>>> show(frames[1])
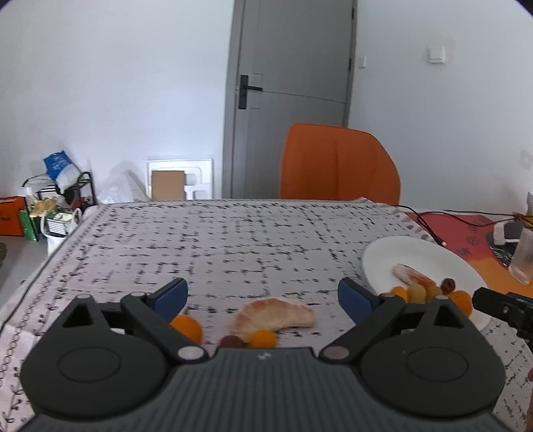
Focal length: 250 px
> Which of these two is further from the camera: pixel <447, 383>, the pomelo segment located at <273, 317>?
The pomelo segment located at <273, 317>.
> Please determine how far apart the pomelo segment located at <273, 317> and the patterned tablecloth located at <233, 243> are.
0.153m.
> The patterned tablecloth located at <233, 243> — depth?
0.357m.
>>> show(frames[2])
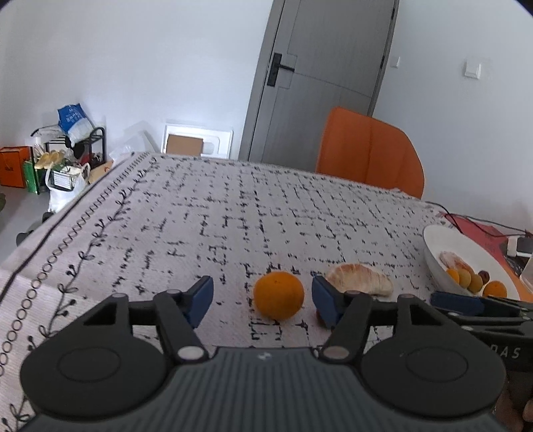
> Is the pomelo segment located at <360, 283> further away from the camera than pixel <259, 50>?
No.
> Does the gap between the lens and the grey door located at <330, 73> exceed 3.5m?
No.
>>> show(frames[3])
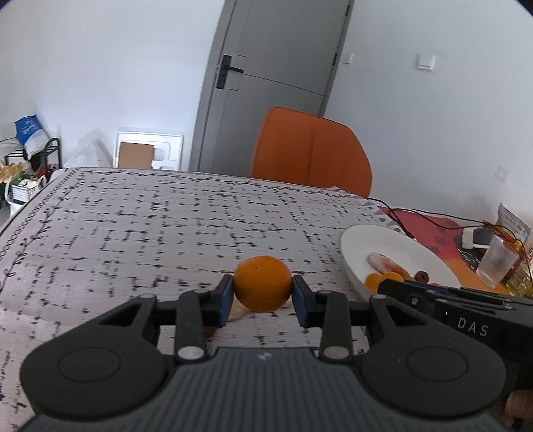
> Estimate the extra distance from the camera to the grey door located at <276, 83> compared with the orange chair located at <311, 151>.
0.655m.
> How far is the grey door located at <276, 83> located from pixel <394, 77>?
0.781m.
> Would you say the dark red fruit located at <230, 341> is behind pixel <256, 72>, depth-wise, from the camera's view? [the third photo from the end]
No.
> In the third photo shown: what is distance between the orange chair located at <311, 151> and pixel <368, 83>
0.831m.
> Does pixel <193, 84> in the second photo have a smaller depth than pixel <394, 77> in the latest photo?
No.
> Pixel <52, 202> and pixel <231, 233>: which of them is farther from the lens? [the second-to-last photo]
Pixel <52, 202>.
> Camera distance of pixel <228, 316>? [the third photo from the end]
0.240m.
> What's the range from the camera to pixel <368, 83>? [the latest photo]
1.201m.
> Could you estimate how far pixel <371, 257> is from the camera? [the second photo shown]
0.278m.
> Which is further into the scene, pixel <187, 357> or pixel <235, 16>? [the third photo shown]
Pixel <235, 16>.
